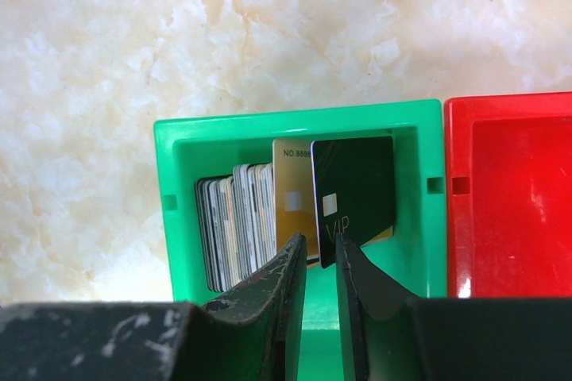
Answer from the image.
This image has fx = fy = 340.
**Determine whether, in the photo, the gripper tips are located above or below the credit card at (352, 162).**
Below

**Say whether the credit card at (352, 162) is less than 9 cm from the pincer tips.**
Yes

